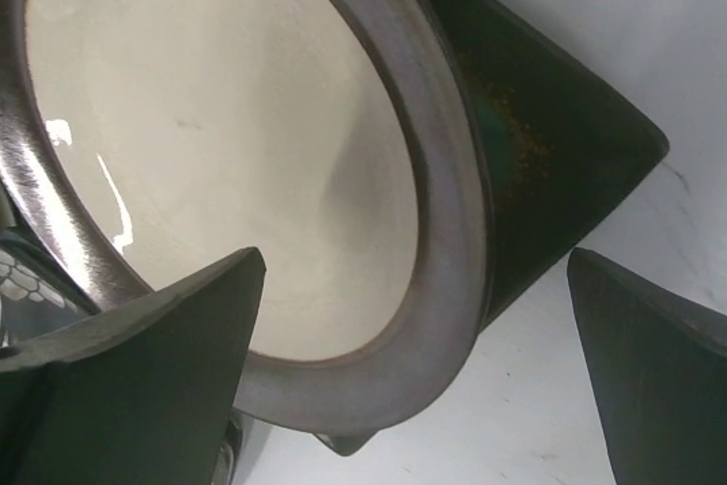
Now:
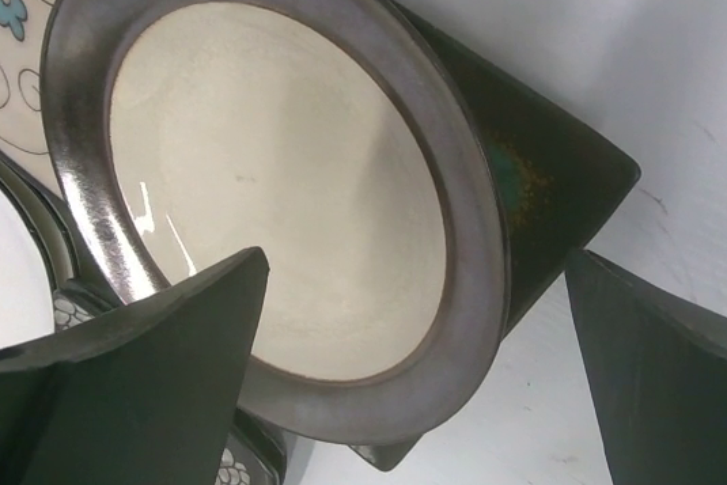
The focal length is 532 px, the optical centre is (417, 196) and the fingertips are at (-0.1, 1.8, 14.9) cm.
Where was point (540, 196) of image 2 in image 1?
[537, 168]
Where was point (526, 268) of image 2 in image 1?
[514, 252]
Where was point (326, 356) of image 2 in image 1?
[280, 331]
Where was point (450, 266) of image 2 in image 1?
[422, 244]
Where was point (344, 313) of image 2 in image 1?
[300, 285]
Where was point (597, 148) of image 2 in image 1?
[614, 110]
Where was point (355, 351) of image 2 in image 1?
[312, 328]
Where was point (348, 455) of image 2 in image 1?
[304, 437]
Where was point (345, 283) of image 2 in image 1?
[303, 252]
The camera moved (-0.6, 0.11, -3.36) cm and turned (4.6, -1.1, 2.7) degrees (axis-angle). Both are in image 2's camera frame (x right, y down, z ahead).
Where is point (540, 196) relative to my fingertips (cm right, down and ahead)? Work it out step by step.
Same point in image 1: (537, 168)
Lens distortion: small
Corrected for the turn = (537, 168) rotated by (-4.6, 1.1, -2.7) degrees = (547, 205)
Disparity in y = 205 - 196 = 9 px, too small to triangulate
Depth by eye ≈ 17.5 cm
Right of the camera = (x - centre x) · depth / focal length = (540 - 417) · 17.5 / 532 = 4.0 cm
Down from the camera = (y - centre y) · depth / focal length = (196 - 196) · 17.5 / 532 = 0.0 cm
From the fingertips = (right, down, depth) - fingertips = (4.0, 0.0, 17.5) - (-0.1, 1.8, 14.9) = (4.1, -1.8, 2.6) cm
If I closed now, would that point be between the fingertips? no
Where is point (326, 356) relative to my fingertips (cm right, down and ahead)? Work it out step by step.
Same point in image 1: (280, 331)
Lens distortion: small
Corrected for the turn = (280, 331) rotated by (-4.6, 1.1, -2.7) degrees = (295, 383)
Disparity in x = 295 - 326 = -31 px
Pixels from centre = 295 - 417 = -122 px
Depth = (focal length · move right - pixels from centre · move ahead) / disparity = (532 · (-0.6) - (-122) · (-3.36)) / (-31) = (-319.2 - 409.92) / (-31) = -729.12 / (-31) = 23.5 cm
Right of the camera = (x - centre x) · depth / focal length = (326 - 417) · 23.5 / 532 = -4.0 cm
Down from the camera = (y - centre y) · depth / focal length = (356 - 196) · 23.5 / 532 = 7.1 cm
From the fingertips = (right, down, depth) - fingertips = (-4.0, 7.1, 23.5) - (-0.1, 1.8, 14.9) = (-3.9, 5.3, 8.6) cm
If I closed now, would that point be between the fingertips? no
